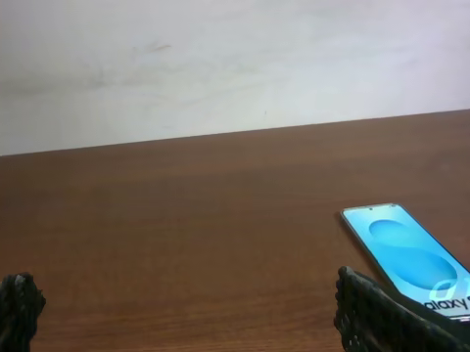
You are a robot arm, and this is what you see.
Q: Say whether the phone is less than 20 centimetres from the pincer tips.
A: No.
